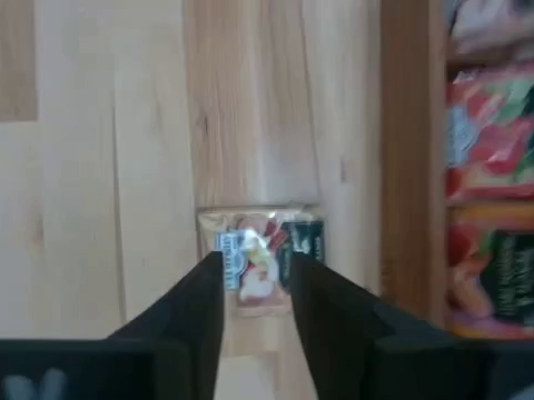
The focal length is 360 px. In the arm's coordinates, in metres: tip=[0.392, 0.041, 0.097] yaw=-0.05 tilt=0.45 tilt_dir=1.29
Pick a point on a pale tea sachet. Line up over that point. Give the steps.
Pale tea sachet: pixel (261, 240)
Spot straight below the gripper: (220, 248)
Error right in the image ≈ 0.024 m
Error up in the image ≈ 0.004 m
Image right, in the arm's axes = (cos(yaw), sin(yaw)) = (cos(-0.05), sin(-0.05)) = (0.999, -0.050)
Image up, in the arm's axes = (-sin(yaw), cos(yaw)) = (0.050, 0.999)
Move = error right × image right + error up × image up = 0.024 × (0.999, -0.050) + 0.004 × (0.050, 0.999) = (0.024, 0.003) m
New position = tip + move = (0.392, 0.041) + (0.024, 0.003) = (0.416, 0.044) m
Distance to move = √(0.024² + 0.003²) = 0.024 m
Already lined up (within 0.02 m)? 0.024 ≥ 0.02, so no
